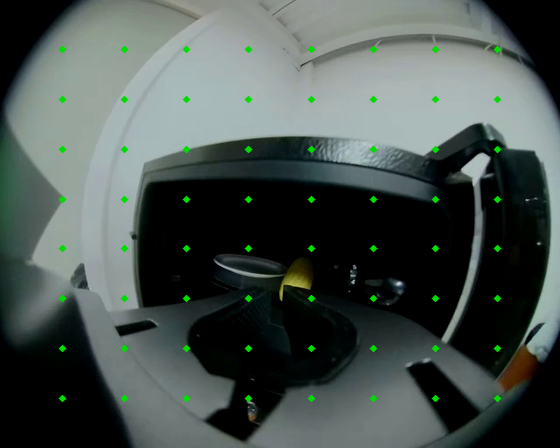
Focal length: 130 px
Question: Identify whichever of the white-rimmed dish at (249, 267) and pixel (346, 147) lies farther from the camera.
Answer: The white-rimmed dish at (249, 267).

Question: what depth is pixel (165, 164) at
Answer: Approx. 4.7 in.

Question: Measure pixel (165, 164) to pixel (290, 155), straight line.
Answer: Approx. 5.8 in.

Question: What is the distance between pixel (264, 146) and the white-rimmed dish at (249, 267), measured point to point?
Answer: Approx. 10.4 in.

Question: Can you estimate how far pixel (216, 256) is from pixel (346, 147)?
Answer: Approx. 12.3 in.

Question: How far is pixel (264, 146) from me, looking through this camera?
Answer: Approx. 3.4 in.

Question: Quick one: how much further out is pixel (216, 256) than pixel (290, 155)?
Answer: Approx. 8.0 in.

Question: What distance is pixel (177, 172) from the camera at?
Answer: Approx. 4.5 in.

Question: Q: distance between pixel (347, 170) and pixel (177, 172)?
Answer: Approx. 6.1 in.

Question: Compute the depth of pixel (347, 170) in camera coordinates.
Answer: Approx. 3.0 in.

